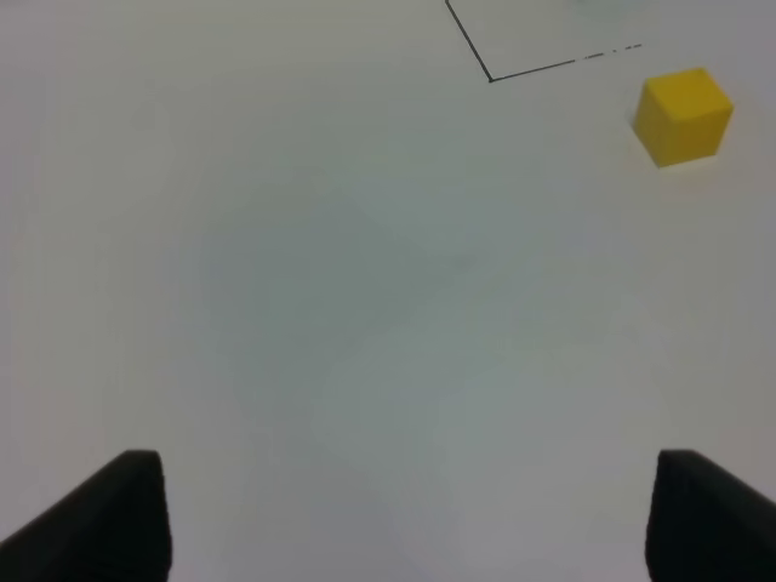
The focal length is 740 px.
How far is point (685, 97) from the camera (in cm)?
36.8
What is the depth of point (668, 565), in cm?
10.5
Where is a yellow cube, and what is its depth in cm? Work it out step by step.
Position in the image: (683, 114)
Opposite edges: (634, 127), (731, 105)
Apparent span = √((731 - 634)² + (127 - 105)²) = 99 px
Real span ≈ 5.0 cm
Distance = focal length · real span / apparent span = 740 · 5.0 / 99 = 37.4 cm
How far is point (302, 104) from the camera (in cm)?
43.4
